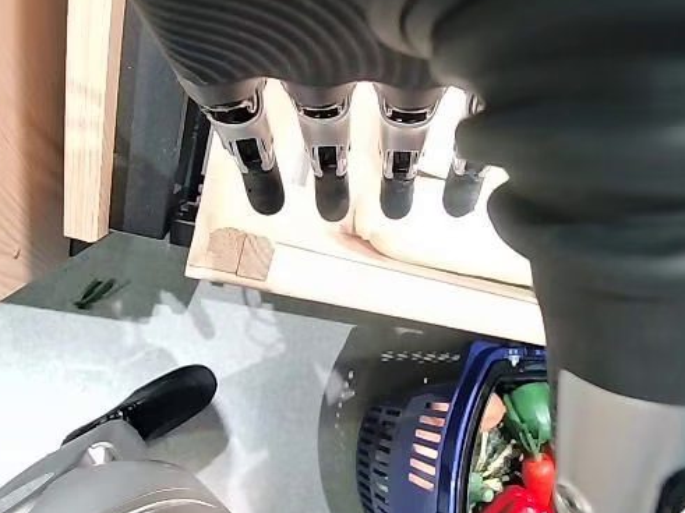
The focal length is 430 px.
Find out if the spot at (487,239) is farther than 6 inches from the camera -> Yes
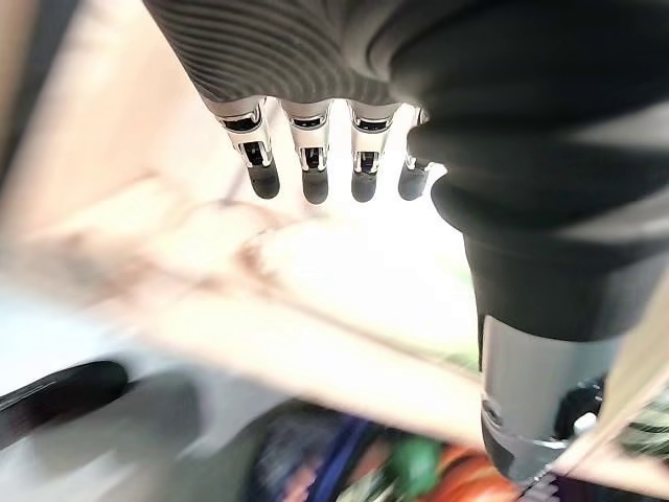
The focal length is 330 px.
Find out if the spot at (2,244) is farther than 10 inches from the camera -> No
